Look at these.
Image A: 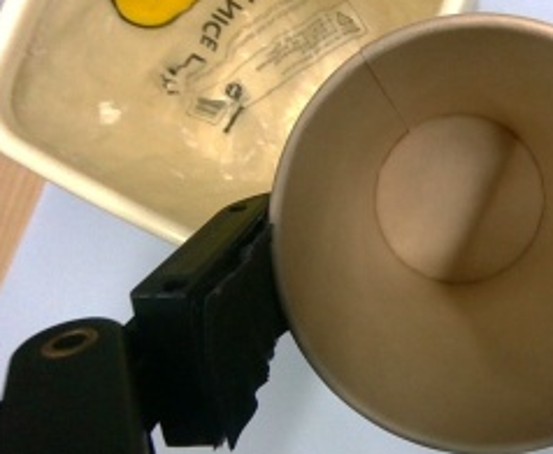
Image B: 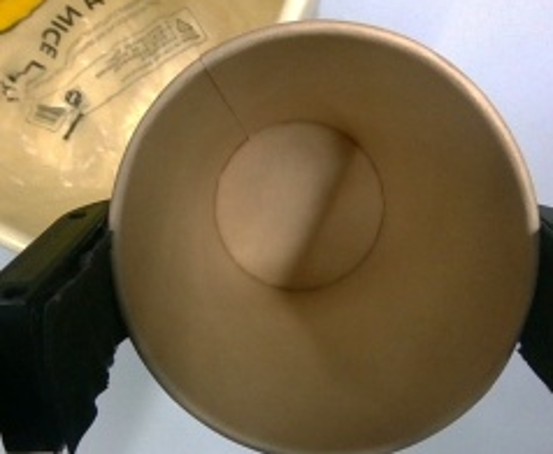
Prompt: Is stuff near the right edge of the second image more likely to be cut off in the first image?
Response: yes

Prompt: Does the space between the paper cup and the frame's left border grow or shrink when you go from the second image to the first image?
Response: grow

